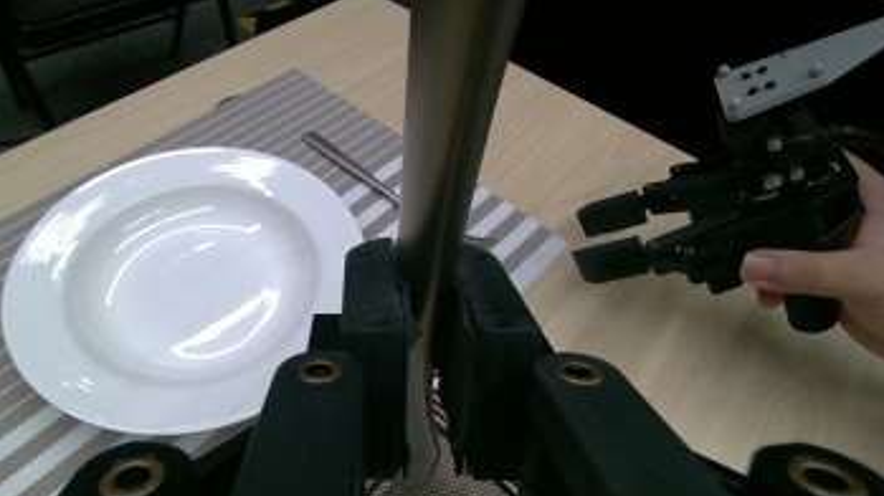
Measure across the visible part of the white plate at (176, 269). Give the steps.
Real size ≈ 20.5 cm
Opposite edges: (72, 413), (273, 158)
Apparent size = sqrt((273 - 72)^2 + (413 - 158)^2) = 325 px
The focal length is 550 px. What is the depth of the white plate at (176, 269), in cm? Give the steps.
Depth = focal length * real size / apparent size = 550 * 20.5 / 325 = 34.7 cm
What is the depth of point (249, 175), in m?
0.387
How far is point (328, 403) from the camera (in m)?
0.066
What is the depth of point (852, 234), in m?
0.270
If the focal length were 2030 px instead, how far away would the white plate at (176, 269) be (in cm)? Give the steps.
Depth = focal length * real size / apparent size = 2030 * 20.5 / 325 = 128.0 cm
